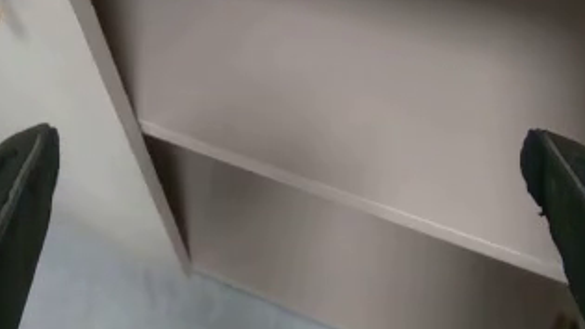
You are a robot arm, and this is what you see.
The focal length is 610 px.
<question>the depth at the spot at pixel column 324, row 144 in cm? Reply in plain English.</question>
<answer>48.0 cm, roughly.</answer>
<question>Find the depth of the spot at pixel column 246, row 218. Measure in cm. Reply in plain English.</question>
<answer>Around 74.7 cm.</answer>
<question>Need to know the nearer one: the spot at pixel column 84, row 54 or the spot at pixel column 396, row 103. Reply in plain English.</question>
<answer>Closer: the spot at pixel column 84, row 54</answer>
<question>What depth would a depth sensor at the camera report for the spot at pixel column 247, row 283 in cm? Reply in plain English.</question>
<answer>71.2 cm from the camera.</answer>
